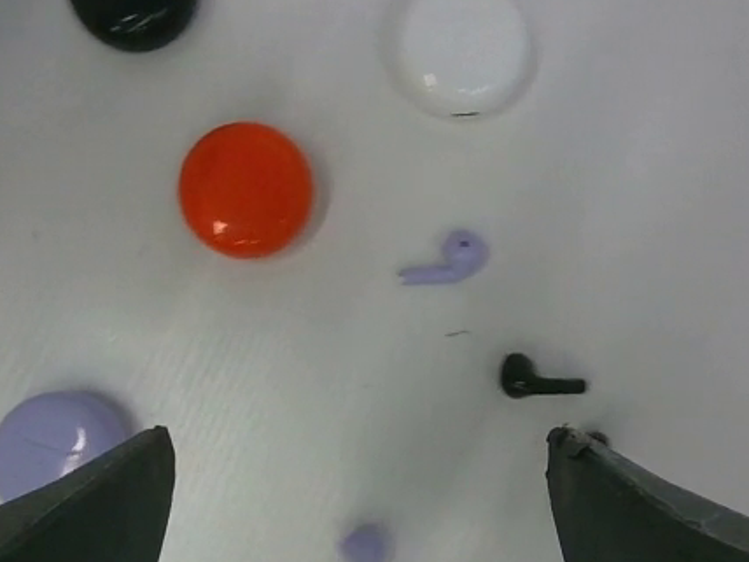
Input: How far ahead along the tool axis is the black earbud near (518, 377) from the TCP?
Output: Around 6.8 cm forward.
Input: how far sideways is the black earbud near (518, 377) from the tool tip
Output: About 5.6 cm right.
